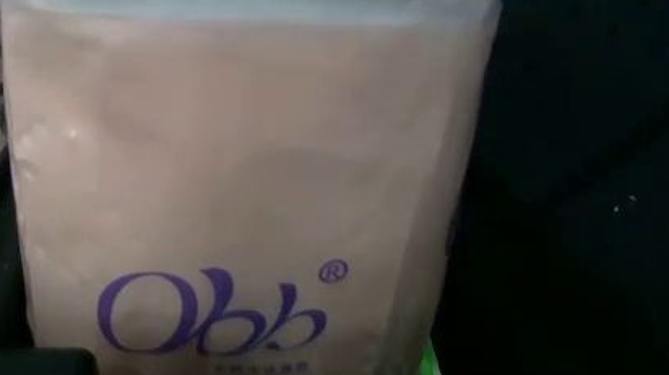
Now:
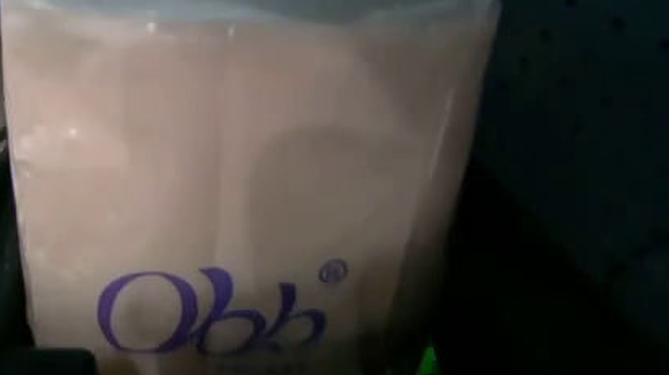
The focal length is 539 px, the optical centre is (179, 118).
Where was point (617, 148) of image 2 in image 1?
[540, 104]
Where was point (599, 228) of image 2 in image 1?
[527, 176]
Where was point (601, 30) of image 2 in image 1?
[525, 1]
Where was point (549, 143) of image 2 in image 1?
[486, 103]
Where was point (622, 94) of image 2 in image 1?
[543, 56]
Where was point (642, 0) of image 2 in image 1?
out of view
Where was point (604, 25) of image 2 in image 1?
out of view
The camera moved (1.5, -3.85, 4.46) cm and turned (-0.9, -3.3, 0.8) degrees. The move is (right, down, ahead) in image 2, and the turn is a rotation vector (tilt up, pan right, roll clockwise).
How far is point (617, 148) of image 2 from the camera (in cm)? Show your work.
Match in image 1: (540, 104)
Lens distortion: small
With the camera's turn undone = (540, 104) rotated by (0.9, 3.3, -0.8) degrees = (587, 89)
Shift in y = 89 - 148 = -59 px
Pixels from centre = 89 - 118 = -29 px
Depth = (focal length · move down - pixels from centre · move ahead) / shift = (539 · (-3.85) - (-29) · 4.46) / (-59) = (-2075.15 - (-129.34)) / (-59) = -1945.81 / (-59) = 33.0 cm
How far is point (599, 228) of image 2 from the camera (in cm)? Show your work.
Match in image 1: (527, 176)
Lens distortion: small
With the camera's turn undone = (527, 176) rotated by (0.9, 3.3, -0.8) degrees = (573, 164)
Shift in y = 164 - 228 = -64 px
Pixels from centre = 164 - 118 = 46 px
Depth = (focal length · move down - pixels from centre · move ahead) / shift = (539 · (-3.85) - 46 · 4.46) / (-64) = (-2075.15 - 205.16) / (-64) = -2280.31 / (-64) = 35.6 cm
